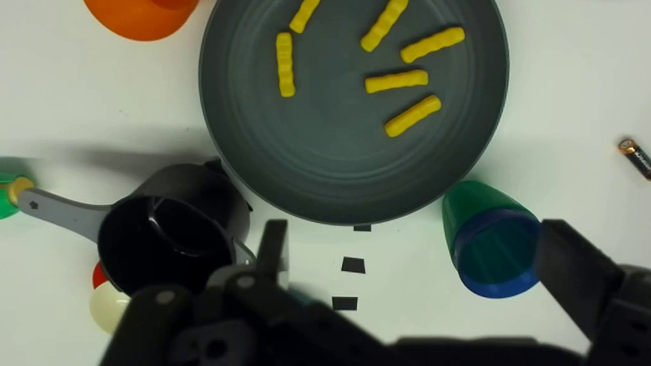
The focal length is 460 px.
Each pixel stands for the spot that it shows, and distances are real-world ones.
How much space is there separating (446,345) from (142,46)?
1.227 feet

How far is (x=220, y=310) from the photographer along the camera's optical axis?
0.112 metres

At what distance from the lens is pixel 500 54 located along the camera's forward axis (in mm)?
366

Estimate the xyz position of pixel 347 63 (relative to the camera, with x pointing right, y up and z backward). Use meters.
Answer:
(0.019, 0.102, -0.394)

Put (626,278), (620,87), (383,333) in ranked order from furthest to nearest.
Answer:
(383,333) → (620,87) → (626,278)

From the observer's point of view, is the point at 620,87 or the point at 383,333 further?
the point at 383,333

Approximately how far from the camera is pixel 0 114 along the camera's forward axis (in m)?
0.410

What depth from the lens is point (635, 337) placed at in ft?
0.291

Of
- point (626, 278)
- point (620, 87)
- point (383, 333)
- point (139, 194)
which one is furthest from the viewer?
point (383, 333)

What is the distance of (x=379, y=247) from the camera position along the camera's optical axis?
0.477 meters

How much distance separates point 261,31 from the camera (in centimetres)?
38.1

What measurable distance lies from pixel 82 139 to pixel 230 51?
6.48 inches

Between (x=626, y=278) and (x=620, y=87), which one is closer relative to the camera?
(x=626, y=278)

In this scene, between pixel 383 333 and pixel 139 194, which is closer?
pixel 139 194

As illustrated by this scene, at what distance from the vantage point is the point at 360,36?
383mm

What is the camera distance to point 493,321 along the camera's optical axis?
20.54 inches

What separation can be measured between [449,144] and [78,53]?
0.331 meters

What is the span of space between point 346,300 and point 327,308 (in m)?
0.420

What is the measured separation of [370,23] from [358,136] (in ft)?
0.324

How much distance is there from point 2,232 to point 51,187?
0.254 ft

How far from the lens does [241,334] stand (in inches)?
4.31

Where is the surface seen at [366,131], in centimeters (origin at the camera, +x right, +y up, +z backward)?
(3.7, 4.7, -42.0)

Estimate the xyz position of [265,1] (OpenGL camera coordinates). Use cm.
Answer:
(-4.8, 14.6, -36.8)
